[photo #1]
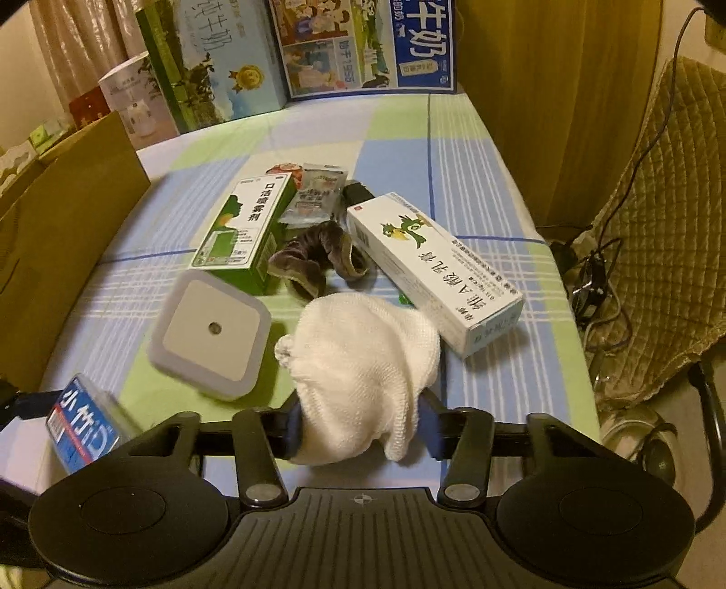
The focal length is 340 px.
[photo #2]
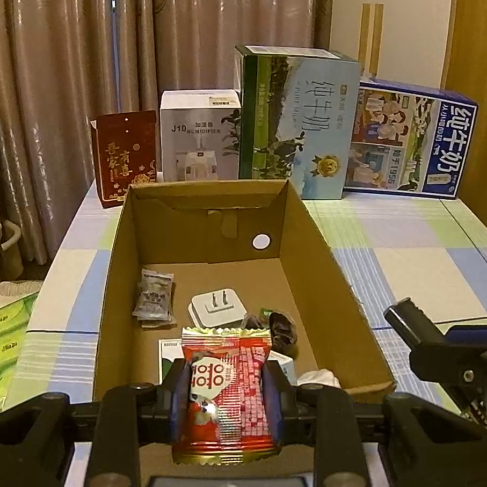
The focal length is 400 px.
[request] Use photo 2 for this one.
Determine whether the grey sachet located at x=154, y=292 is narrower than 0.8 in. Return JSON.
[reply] {"estimate": false}
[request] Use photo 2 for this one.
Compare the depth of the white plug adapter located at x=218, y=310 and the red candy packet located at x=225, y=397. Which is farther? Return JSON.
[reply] {"estimate": "white plug adapter"}
